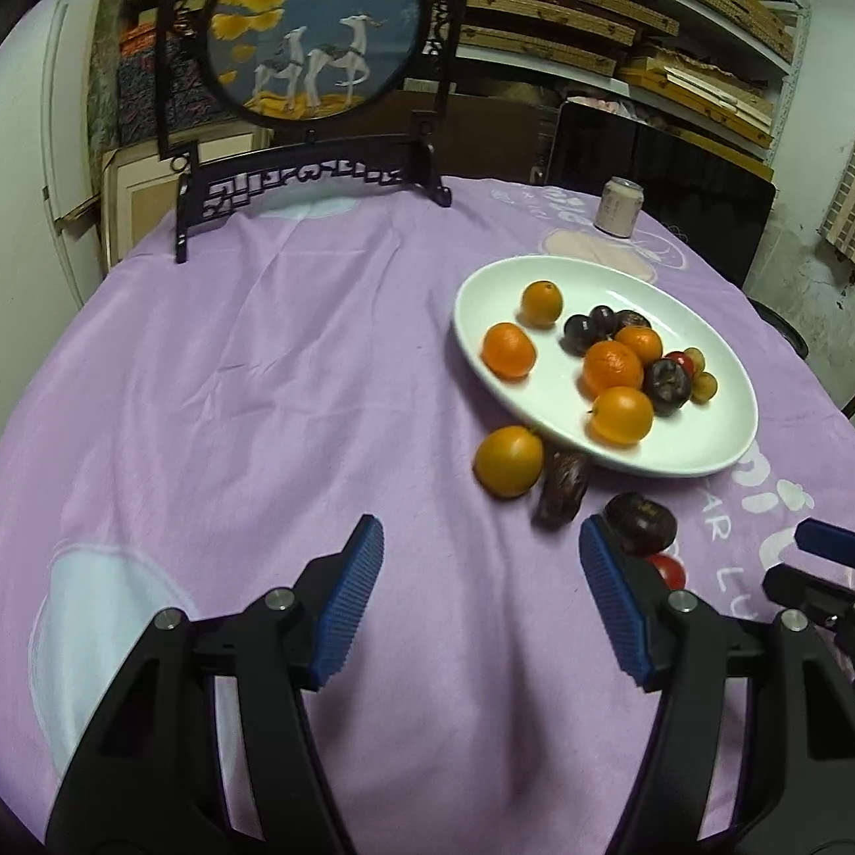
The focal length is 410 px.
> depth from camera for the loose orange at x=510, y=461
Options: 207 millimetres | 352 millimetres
207 millimetres
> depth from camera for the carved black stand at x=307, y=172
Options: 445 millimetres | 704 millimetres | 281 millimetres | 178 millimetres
445 millimetres
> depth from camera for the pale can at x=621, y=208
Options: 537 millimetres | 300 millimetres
537 millimetres
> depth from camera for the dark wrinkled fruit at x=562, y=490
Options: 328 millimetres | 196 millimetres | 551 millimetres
196 millimetres
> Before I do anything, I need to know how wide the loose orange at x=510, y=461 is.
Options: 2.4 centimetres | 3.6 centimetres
3.6 centimetres
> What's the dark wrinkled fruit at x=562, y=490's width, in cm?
2.1 centimetres
